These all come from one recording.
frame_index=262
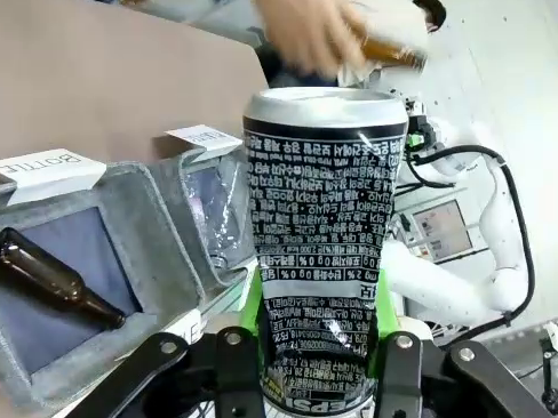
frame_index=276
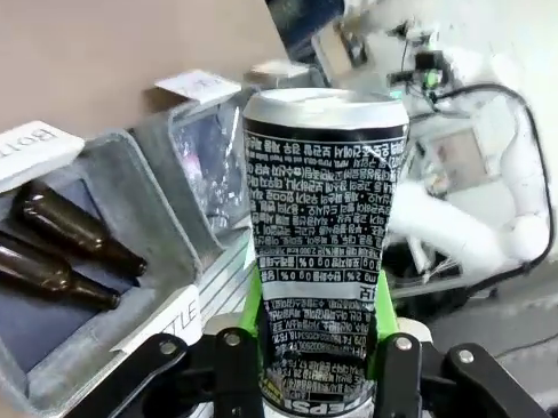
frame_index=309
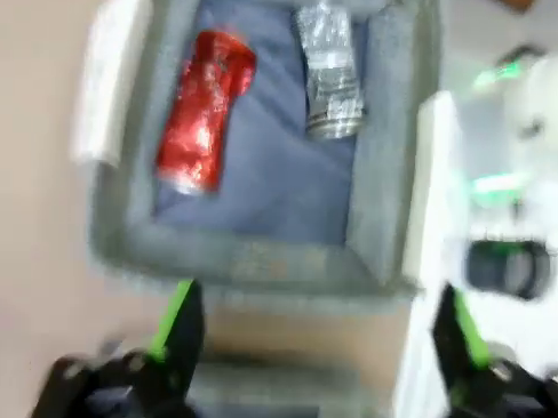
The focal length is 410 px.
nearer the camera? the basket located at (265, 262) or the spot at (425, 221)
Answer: The spot at (425, 221) is in front.
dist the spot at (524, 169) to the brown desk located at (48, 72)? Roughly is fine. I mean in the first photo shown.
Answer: About 357 centimetres.
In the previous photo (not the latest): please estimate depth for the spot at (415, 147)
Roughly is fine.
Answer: Around 278 centimetres.
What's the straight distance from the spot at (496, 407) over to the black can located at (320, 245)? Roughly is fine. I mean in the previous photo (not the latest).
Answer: Looks like 6 centimetres.
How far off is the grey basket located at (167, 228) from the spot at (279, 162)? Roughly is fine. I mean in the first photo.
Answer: They're about 47 centimetres apart.
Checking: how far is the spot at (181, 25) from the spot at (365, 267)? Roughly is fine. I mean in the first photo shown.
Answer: Around 95 centimetres, point to point.
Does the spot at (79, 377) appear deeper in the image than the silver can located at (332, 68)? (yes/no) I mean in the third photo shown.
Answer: no
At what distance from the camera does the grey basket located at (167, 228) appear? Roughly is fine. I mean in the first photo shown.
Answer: Around 55 centimetres.
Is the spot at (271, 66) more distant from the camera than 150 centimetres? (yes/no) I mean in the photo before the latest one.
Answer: no
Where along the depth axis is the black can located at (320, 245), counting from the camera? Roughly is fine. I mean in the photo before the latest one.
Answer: The depth is 11 centimetres.
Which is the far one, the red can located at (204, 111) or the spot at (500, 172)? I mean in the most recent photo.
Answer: The spot at (500, 172) is further.
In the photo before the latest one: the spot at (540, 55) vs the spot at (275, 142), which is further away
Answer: The spot at (540, 55) is more distant.
